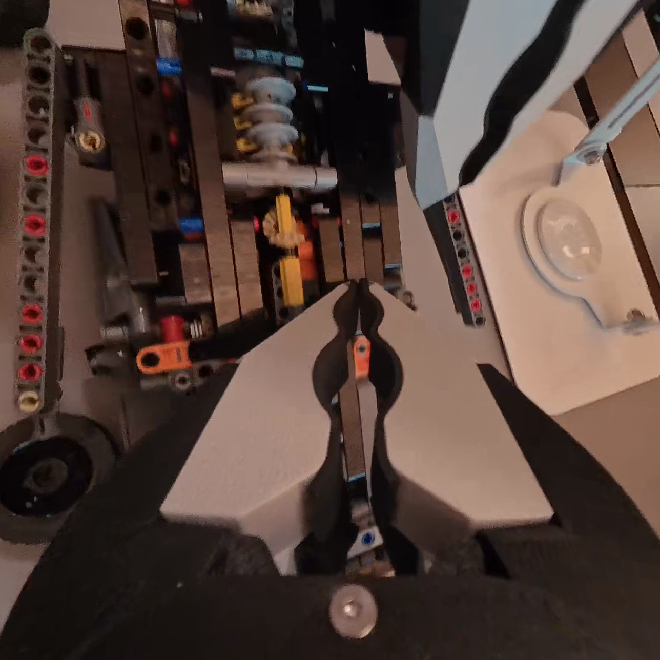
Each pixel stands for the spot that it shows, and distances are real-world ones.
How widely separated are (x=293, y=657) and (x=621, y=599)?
4.3 cm

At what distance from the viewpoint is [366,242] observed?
6.10 inches

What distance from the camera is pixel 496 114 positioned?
13.2 centimetres

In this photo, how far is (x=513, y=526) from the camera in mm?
61

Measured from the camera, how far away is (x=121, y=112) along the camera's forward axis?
12.5cm

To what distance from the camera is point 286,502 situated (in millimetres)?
68

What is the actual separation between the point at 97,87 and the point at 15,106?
0.091 m

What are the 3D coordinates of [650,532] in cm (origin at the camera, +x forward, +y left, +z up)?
(5.9, -4.9, -3.0)

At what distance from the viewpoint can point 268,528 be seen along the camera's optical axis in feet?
0.221

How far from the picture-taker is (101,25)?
0.210 metres

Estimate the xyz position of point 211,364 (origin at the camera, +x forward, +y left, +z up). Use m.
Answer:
(0.135, 0.036, -0.011)

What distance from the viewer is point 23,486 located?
0.151 metres

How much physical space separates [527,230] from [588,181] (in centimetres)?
10.0

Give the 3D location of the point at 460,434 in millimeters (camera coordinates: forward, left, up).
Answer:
(76, -25, -20)

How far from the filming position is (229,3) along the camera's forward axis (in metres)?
0.131

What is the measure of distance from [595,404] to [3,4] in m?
0.373
